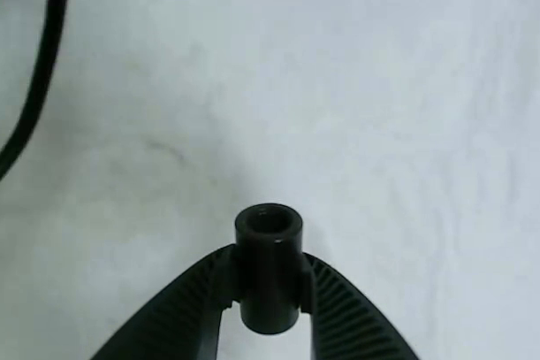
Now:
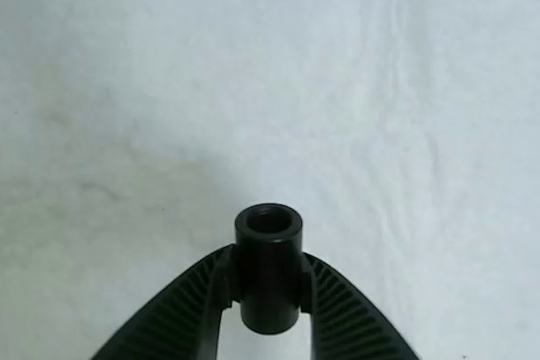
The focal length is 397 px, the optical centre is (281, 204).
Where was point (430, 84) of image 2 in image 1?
[524, 107]
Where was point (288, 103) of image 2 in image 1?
[379, 100]
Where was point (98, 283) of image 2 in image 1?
[146, 247]
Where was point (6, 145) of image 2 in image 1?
[76, 87]
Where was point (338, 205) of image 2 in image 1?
[406, 211]
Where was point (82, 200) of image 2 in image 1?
[147, 160]
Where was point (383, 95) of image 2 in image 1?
[475, 110]
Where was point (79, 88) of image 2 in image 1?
[167, 43]
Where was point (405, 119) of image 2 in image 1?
[491, 138]
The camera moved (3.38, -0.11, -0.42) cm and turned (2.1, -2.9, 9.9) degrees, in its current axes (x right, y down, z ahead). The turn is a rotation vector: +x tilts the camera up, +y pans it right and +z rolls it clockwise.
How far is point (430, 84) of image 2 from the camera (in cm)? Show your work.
Same point in image 1: (524, 107)
Lens distortion: small
With the camera's turn undone = (524, 107) rotated by (-2.1, 2.9, -9.9) degrees = (530, 77)
Shift in x = 530 - 430 = 100 px
Pixels from centre = 530 - 281 = 249 px
Depth = (focal length * move right - pixels from centre * move ahead) / shift = (397 * 3.38 - 249 * (-0.42)) / 100 = (1341.86 - (-104.58)) / 100 = 1446.44 / 100 = 14.5 cm
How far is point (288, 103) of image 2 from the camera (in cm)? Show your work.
Same point in image 1: (379, 100)
Lens distortion: small
With the camera's turn undone = (379, 100) rotated by (-2.1, 2.9, -9.9) degrees = (381, 97)
Shift in x = 381 - 288 = 93 px
Pixels from centre = 381 - 281 = 100 px
Depth = (focal length * move right - pixels from centre * move ahead) / shift = (397 * 3.38 - 100 * (-0.42)) / 93 = (1341.86 - (-42)) / 93 = 1383.86 / 93 = 14.9 cm
